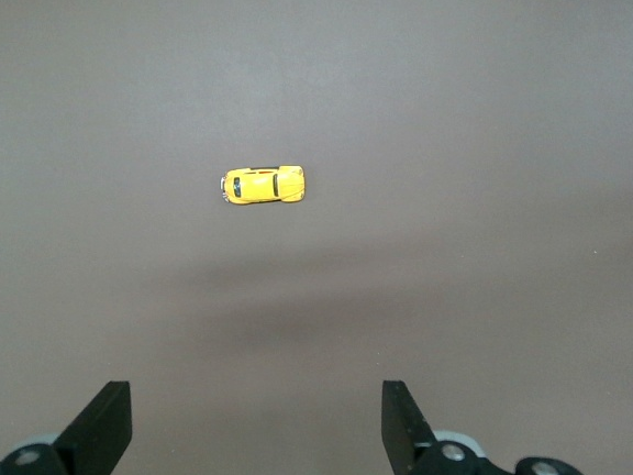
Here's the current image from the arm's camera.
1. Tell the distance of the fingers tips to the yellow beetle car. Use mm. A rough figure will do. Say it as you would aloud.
Four hundred seven millimetres.
